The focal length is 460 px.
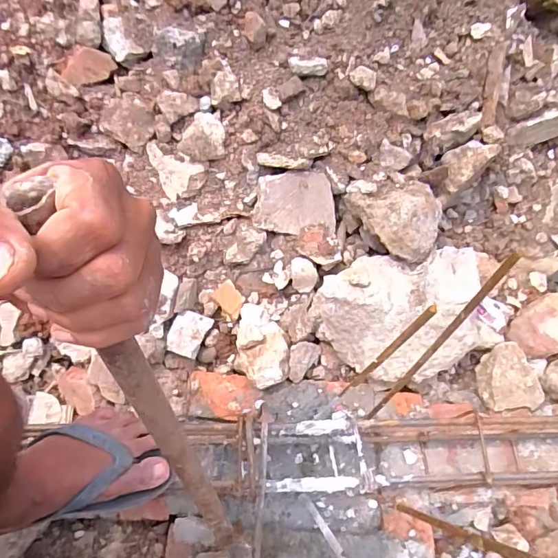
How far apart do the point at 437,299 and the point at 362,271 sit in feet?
0.401

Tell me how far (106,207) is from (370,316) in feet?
1.956

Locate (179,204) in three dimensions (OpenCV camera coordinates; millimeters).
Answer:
(-169, -126, 777)

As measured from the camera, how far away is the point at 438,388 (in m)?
0.811

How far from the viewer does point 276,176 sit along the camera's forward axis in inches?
30.33

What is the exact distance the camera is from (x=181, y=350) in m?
0.765

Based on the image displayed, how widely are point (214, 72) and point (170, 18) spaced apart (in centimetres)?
11.6

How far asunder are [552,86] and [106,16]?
2.455ft

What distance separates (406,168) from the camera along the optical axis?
759 mm

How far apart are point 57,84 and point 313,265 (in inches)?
20.22

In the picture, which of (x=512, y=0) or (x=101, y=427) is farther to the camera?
(x=512, y=0)

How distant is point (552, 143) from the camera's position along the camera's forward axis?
81.9 centimetres

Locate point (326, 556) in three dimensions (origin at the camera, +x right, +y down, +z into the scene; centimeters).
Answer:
(7.0, 41.3, 68.4)

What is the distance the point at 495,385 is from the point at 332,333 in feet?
0.932

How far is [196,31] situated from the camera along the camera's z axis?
772mm

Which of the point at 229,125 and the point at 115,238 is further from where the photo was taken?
the point at 229,125

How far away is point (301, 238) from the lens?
0.793 meters

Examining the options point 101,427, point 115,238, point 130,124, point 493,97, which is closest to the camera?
point 115,238

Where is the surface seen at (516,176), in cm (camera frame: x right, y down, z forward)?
(42.0, -18.1, 81.3)

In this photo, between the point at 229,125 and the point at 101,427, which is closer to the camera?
the point at 101,427

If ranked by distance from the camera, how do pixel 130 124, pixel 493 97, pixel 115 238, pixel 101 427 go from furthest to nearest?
1. pixel 130 124
2. pixel 493 97
3. pixel 101 427
4. pixel 115 238

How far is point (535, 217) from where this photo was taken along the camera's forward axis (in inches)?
32.75

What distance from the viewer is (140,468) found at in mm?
519
